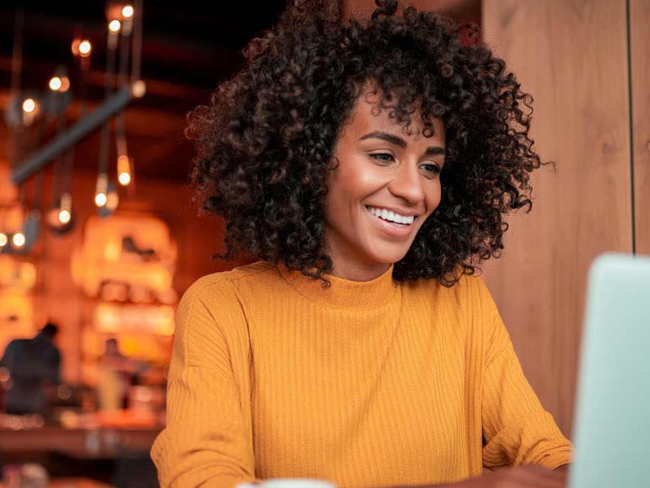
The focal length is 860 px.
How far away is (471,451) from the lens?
5.30 ft

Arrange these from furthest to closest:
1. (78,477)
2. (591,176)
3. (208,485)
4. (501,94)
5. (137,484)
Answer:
(78,477) → (137,484) → (591,176) → (501,94) → (208,485)

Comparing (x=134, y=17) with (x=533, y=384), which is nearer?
(x=533, y=384)

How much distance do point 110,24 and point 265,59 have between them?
7.95 ft

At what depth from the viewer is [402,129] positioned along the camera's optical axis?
4.97 ft

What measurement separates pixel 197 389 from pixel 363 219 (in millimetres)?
434

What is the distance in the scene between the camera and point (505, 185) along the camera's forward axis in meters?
1.80

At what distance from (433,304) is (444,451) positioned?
11.4 inches

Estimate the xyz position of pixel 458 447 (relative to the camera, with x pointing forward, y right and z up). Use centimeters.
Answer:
(155, 24, -37)

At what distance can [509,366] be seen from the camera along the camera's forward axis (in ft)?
5.23

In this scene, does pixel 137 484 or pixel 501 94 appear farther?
pixel 137 484

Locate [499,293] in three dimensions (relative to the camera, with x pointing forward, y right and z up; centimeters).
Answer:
(244, 50, -14)

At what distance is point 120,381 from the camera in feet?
25.4

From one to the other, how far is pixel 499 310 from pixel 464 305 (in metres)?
0.81

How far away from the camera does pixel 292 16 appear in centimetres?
173

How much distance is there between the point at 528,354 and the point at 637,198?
536mm

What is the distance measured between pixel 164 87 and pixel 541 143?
4592 mm

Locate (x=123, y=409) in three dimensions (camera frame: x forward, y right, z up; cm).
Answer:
(782, -183, -150)

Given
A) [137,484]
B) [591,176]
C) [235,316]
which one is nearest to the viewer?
[235,316]

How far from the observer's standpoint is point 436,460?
151cm

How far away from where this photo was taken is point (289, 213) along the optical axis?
1.59 metres

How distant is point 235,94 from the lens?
169 cm
